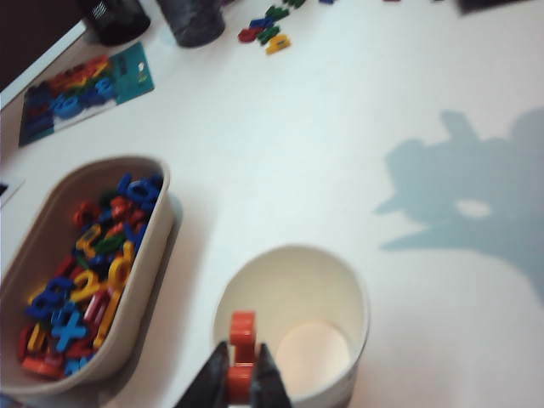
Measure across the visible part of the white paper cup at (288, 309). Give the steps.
Real span: about 7.2 cm
Opposite edges: (240, 271), (357, 364)
Apparent span = sqrt((357 - 240)^2 + (364 - 271)^2) = 149 px
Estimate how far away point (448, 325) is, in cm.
23.7
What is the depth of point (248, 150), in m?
0.372
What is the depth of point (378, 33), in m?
0.436
